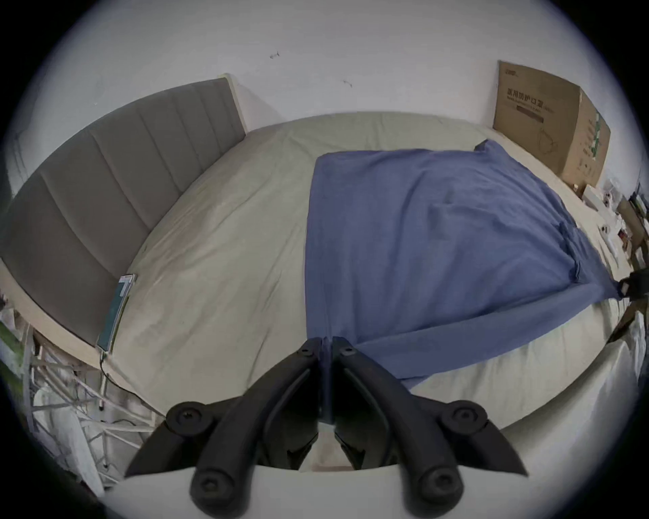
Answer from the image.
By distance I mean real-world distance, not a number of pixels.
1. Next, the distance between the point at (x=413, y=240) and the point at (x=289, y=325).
16.7 centimetres.
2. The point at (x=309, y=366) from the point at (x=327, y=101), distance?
110.4 centimetres.
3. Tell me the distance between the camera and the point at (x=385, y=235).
22.3 centimetres.
